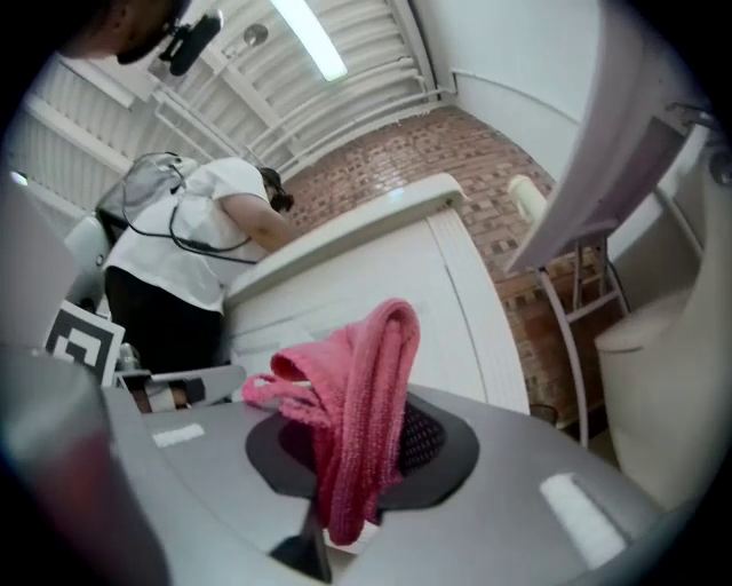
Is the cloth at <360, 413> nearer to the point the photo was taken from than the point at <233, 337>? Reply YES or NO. YES
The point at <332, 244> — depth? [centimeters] 30.5 cm
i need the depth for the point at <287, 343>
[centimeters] 30.8 cm
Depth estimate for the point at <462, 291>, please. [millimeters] 215 mm
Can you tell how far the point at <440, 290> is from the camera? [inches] 8.9 in
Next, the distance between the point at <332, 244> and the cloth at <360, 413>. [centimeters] 28.3 cm
